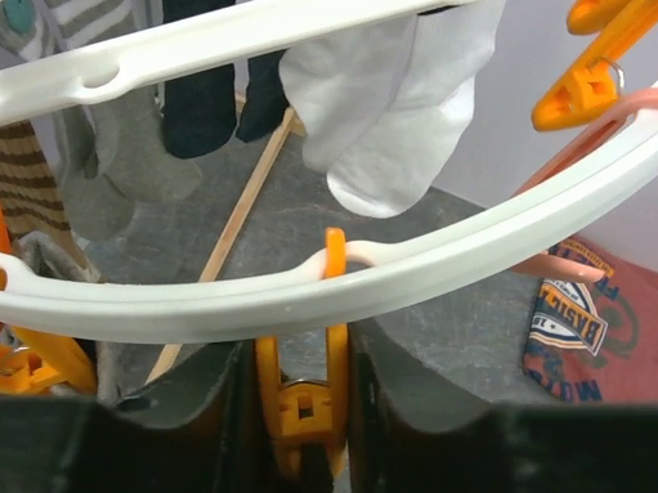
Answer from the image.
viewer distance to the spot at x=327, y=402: 122mm
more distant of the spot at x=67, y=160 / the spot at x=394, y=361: the spot at x=67, y=160
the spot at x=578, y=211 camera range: 107mm
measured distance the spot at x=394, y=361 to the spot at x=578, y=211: 51mm
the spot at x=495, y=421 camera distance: 36mm
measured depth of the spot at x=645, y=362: 673mm
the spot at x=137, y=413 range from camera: 68mm
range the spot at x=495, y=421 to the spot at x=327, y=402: 91mm
